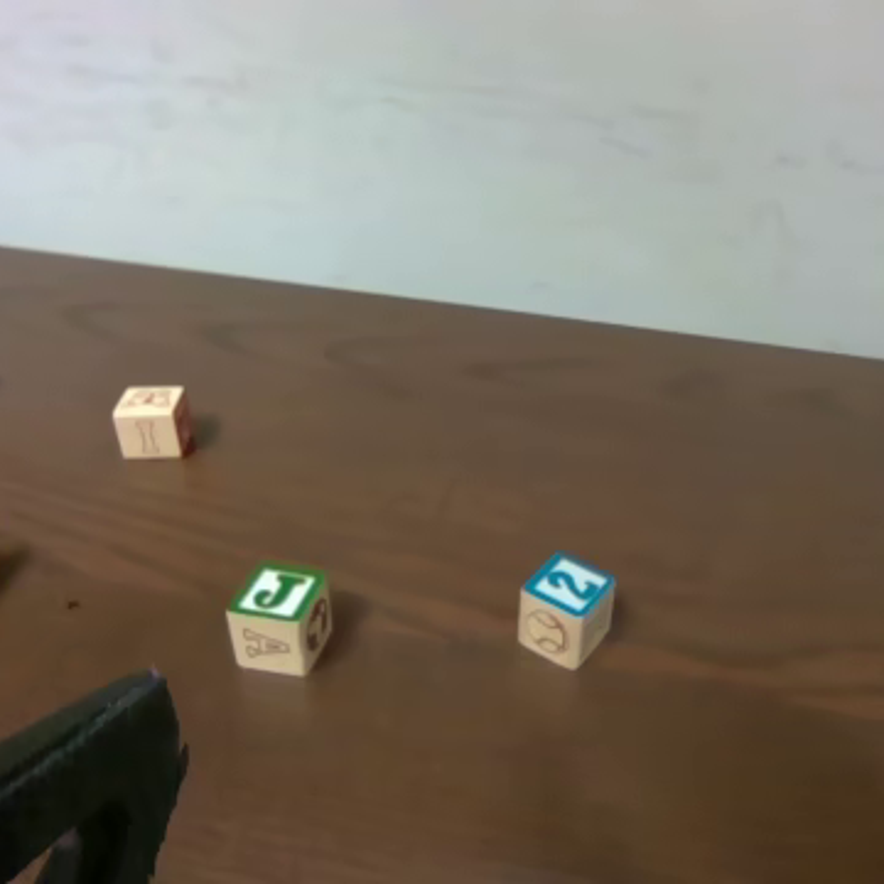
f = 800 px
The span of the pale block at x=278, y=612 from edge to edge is 39mm.
